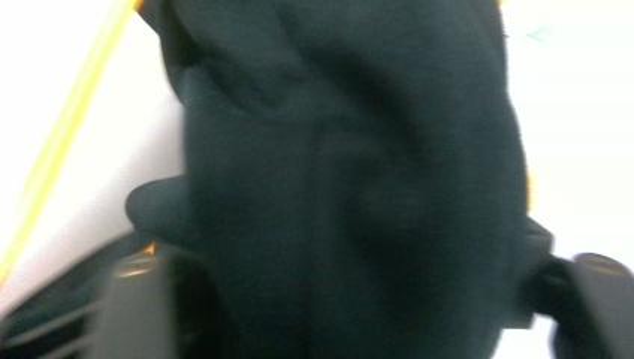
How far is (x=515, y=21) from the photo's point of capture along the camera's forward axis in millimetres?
160

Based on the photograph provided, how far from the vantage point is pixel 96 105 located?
9.4 centimetres

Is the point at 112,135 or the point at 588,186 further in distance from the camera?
the point at 588,186

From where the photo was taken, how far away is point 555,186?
164 mm

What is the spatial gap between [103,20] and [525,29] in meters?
0.182

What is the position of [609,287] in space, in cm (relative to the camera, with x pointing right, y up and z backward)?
(5.8, -2.2, -6.4)

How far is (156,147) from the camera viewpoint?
10.2 cm

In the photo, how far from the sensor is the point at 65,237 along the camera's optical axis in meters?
0.088

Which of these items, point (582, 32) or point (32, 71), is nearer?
point (32, 71)

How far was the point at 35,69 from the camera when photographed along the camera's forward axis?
0.108 m

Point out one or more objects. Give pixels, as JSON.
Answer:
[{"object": "black cloth", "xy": [352, 186]}]

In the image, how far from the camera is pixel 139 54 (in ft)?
0.317

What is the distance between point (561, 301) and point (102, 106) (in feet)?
0.421

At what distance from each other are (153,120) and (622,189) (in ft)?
0.770

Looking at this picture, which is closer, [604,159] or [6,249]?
[6,249]

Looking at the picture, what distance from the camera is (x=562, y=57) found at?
166 mm

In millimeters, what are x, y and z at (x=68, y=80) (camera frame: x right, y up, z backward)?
(-80, 32, -104)

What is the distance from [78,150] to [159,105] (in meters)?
0.029
